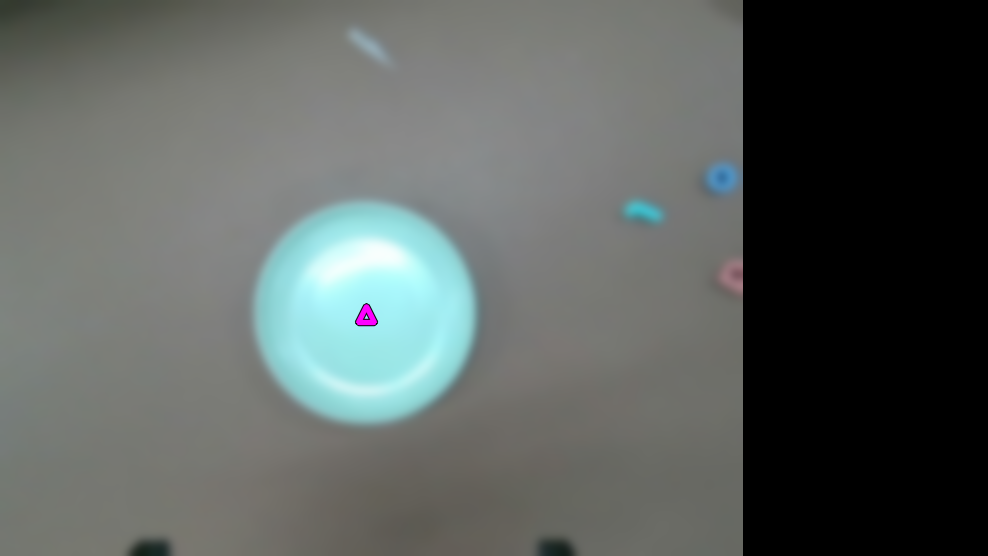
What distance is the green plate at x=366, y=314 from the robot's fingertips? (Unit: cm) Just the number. 41.2
